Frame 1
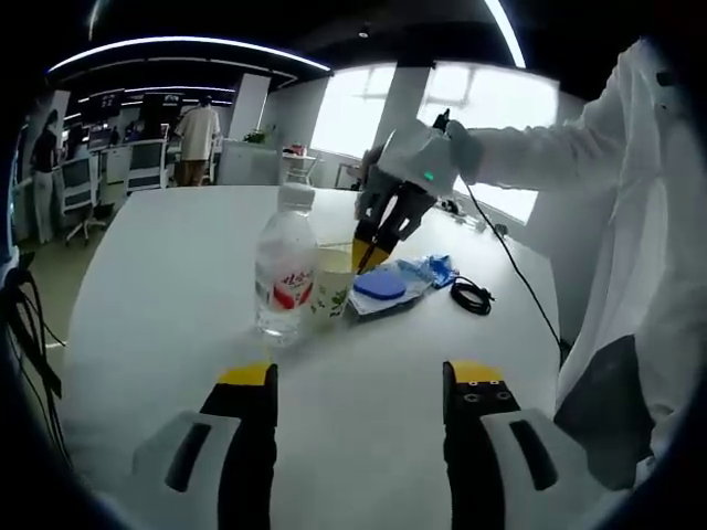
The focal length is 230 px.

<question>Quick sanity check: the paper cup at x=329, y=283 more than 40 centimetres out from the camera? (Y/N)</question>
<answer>N</answer>
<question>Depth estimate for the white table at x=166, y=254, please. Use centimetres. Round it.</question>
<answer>32 centimetres</answer>
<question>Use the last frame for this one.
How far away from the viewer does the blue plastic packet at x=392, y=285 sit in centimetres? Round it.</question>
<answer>42 centimetres</answer>
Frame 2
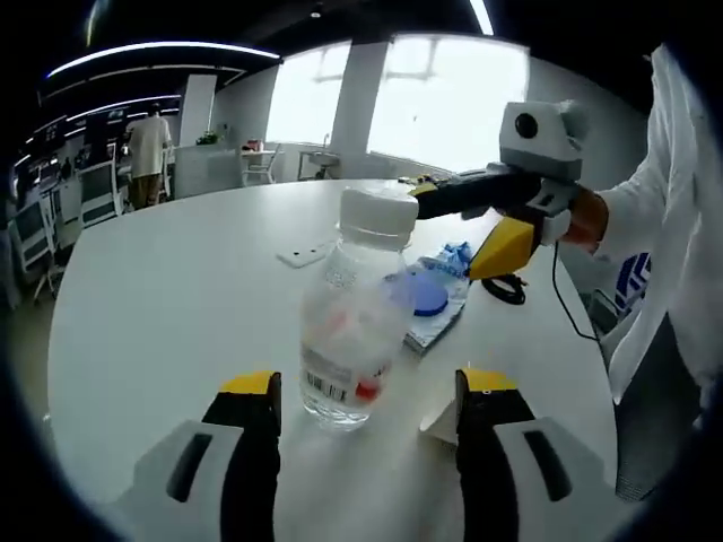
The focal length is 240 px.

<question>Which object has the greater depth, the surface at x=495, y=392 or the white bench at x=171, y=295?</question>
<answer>the white bench at x=171, y=295</answer>
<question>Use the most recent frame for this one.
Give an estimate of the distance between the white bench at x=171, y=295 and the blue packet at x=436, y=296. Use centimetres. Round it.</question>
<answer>38 centimetres</answer>
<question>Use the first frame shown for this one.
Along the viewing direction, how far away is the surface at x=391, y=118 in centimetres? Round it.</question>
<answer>286 centimetres</answer>
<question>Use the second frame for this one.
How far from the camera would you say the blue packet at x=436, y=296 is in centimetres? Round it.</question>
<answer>34 centimetres</answer>
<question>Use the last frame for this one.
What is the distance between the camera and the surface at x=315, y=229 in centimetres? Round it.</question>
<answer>52 centimetres</answer>
